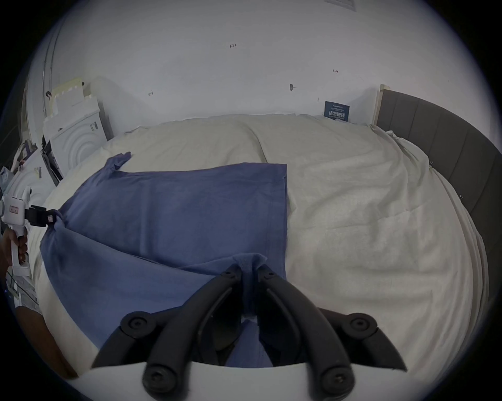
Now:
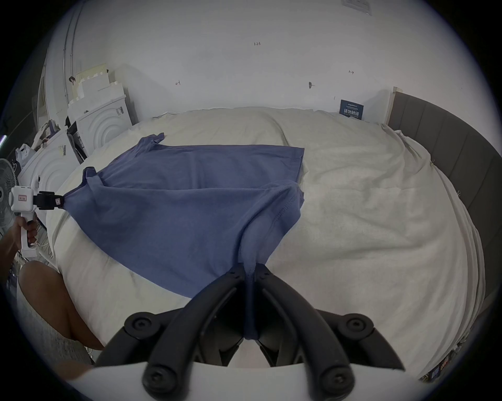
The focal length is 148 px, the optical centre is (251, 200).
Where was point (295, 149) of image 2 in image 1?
[275, 167]
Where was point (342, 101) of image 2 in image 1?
[326, 102]
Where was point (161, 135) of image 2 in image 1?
[128, 154]
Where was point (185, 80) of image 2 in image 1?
[158, 90]
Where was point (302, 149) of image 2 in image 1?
[284, 167]
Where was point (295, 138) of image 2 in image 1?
[276, 152]
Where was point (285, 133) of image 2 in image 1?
[262, 146]
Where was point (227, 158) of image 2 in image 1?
[186, 192]
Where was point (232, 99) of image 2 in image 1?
[207, 107]
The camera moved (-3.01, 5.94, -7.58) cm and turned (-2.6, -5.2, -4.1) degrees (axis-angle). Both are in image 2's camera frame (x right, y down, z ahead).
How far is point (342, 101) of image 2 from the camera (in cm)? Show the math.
In image 1: (326, 102)
Lens distortion: too large to triangulate
Depth by eye ≈ 72.7 cm
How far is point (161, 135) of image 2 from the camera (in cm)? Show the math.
In image 1: (128, 154)
Lens distortion: too large to triangulate
Depth by eye ≈ 50.2 cm
